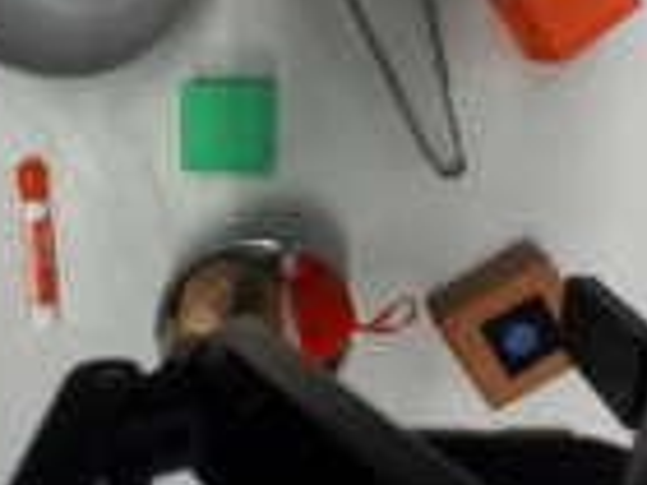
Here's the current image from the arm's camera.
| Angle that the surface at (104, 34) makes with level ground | 52° |
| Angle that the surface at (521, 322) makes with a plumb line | 85° |
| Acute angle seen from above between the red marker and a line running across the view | 88° |
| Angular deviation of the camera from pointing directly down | 18° |
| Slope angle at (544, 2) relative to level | 4° |
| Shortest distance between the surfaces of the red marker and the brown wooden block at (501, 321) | 27.6cm |
